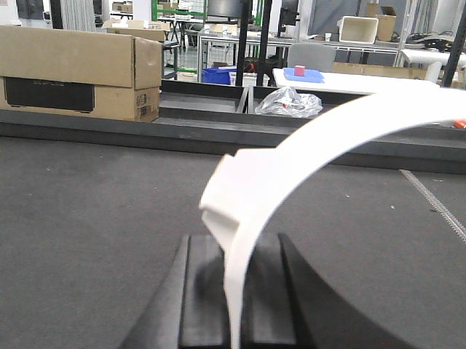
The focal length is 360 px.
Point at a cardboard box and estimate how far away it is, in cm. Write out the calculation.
Pixel: (67, 78)
Edge pixels: (75, 115), (82, 32)
Apparent size = √((82 - 75)² + (115 - 32)²) = 83 px
Actual size ≈ 21.7 cm
Depth = focal length · actual size / apparent size = 360 · 21.7 / 83 = 94.1 cm
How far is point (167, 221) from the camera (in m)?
0.691
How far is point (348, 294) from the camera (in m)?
0.546
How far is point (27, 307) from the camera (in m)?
0.489
